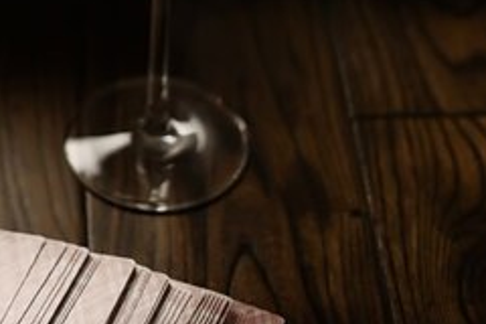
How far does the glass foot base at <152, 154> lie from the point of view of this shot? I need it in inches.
Roughly 43.2 in.
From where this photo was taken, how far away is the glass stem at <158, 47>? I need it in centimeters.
106.7 cm.
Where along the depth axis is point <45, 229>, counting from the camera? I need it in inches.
It's roughly 42.0 in from the lens.
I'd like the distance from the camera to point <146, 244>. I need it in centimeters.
106.1 cm.
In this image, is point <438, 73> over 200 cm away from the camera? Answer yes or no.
No.
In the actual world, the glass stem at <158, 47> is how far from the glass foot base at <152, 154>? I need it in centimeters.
They're about 5.4 cm apart.
